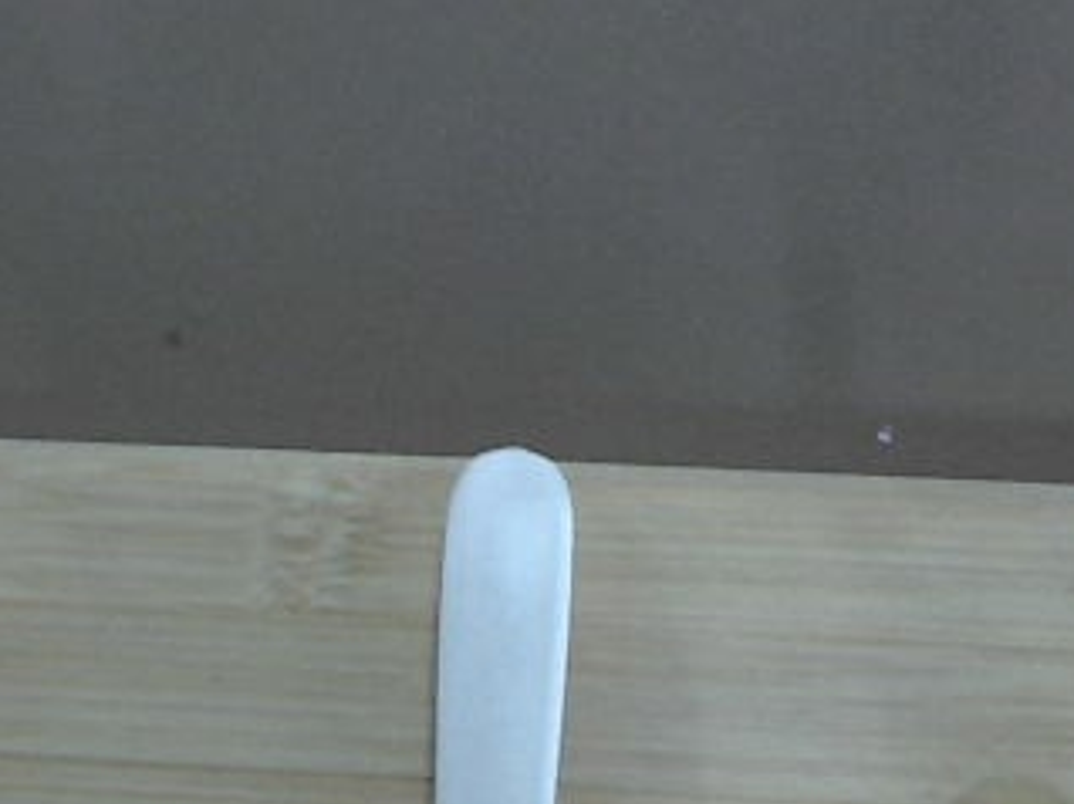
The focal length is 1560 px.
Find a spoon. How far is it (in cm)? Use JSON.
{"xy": [508, 538], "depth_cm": 20.6}
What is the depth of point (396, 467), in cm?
21.6
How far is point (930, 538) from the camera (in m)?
0.21
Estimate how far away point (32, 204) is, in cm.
23.5
